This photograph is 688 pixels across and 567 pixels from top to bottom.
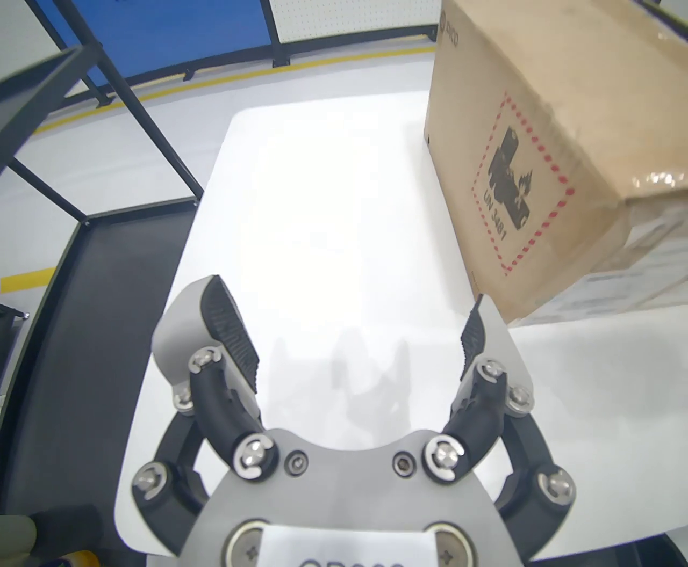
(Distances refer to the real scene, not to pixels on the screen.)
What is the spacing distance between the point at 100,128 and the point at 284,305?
2.382 meters

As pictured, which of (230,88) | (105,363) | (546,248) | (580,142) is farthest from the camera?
(230,88)

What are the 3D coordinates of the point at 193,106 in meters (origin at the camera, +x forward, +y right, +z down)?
(1.644, -1.051, -1.193)

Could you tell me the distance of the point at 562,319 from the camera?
230 mm

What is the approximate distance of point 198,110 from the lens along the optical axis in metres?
1.611

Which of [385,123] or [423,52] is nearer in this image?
[385,123]

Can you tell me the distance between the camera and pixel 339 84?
160.4cm

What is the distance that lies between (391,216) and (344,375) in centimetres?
19.1

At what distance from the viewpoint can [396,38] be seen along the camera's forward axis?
6.081 feet

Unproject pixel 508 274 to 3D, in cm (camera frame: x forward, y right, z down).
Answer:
(19.2, 12.0, -0.7)

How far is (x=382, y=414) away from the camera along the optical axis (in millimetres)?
217

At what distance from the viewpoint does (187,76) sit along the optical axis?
71.61 inches

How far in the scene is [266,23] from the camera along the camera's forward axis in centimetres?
158.7

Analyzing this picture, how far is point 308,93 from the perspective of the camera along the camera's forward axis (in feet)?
5.210

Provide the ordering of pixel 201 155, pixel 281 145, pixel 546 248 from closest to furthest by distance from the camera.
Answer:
pixel 546 248 → pixel 281 145 → pixel 201 155

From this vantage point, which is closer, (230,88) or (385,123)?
(385,123)

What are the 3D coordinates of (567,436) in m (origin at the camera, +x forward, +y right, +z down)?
(0.195, 0.177, 0.125)

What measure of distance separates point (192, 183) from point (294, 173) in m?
0.386

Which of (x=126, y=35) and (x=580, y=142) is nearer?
(x=580, y=142)

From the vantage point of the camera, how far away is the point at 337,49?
183.7 centimetres

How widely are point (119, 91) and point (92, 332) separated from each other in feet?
1.561

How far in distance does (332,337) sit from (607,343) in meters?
0.257

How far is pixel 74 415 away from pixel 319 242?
0.581 metres
